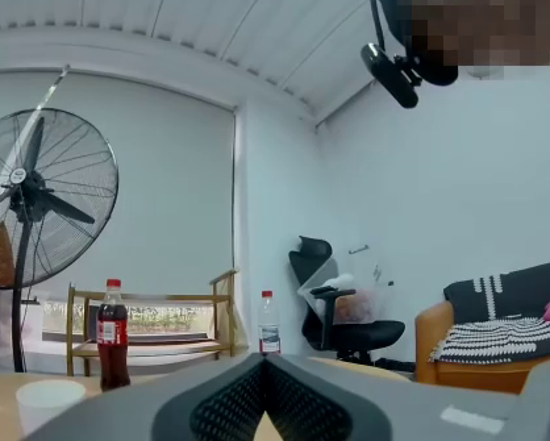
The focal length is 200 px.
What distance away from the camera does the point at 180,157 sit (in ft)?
4.772

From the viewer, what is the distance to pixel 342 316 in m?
1.051

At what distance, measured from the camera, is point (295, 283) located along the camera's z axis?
1.391 m

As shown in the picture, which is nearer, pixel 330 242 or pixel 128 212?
pixel 128 212

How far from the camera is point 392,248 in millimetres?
1505

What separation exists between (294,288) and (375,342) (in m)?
0.680

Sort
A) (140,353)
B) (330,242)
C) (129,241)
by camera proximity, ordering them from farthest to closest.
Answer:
(330,242)
(129,241)
(140,353)

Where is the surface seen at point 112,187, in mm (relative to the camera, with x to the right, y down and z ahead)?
(-630, -152, 648)

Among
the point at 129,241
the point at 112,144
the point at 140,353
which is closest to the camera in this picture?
the point at 140,353

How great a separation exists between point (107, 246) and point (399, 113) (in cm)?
253.7

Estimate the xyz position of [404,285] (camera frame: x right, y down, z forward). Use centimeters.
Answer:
(102.0, 46.8, 135.0)

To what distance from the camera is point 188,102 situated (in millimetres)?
1708

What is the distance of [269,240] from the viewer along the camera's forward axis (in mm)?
1397

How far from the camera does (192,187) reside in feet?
4.671

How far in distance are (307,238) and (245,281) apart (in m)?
0.595

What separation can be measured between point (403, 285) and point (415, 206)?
0.629 meters

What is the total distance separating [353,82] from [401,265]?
1.932 metres

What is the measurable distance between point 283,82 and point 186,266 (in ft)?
7.127

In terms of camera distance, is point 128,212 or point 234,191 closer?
point 128,212

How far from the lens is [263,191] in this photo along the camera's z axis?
1.538 metres

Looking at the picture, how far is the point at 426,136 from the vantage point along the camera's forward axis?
1.422 meters

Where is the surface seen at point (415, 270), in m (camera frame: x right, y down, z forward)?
(1.074, 0.345, 1.317)
